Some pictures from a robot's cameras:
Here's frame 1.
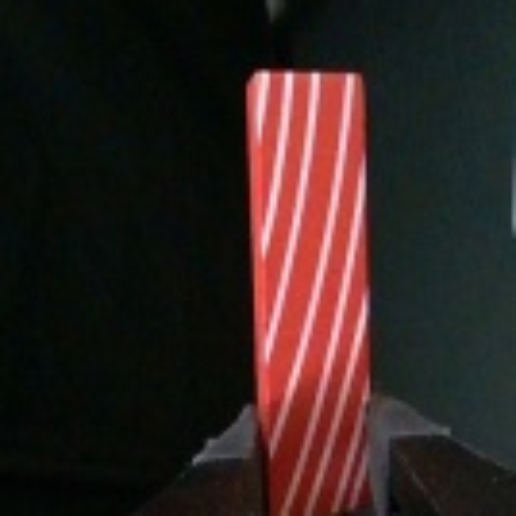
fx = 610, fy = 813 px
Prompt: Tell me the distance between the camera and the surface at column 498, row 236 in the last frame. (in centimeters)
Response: 49.1 cm

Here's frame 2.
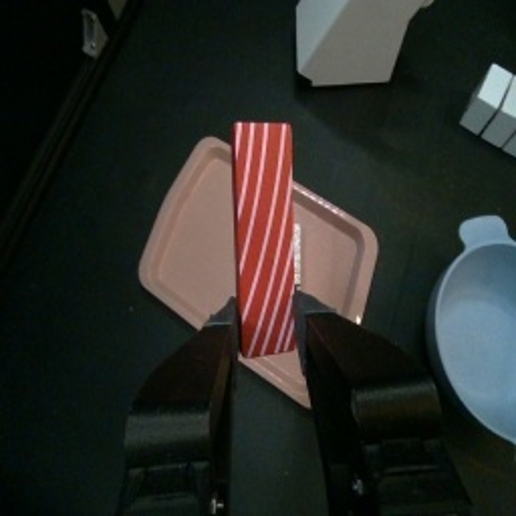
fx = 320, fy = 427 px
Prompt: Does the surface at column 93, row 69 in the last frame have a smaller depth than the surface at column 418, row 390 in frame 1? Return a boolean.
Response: True

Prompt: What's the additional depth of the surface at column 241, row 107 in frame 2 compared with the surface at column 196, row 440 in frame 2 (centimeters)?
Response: 31.1 cm

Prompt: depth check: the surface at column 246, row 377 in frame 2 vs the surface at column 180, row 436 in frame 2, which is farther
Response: The surface at column 246, row 377 in frame 2

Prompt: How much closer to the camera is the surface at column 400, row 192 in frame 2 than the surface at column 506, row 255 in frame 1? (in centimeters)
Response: 14.6 cm

